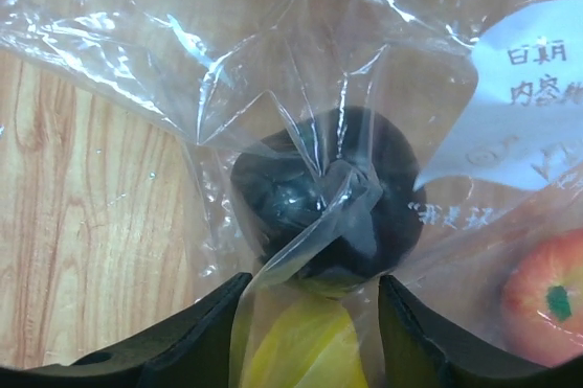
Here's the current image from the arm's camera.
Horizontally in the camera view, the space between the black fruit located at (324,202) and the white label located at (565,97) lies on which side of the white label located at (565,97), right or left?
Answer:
left
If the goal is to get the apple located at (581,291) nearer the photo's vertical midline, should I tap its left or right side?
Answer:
right
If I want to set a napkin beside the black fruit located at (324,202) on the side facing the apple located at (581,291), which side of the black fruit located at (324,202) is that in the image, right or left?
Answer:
right
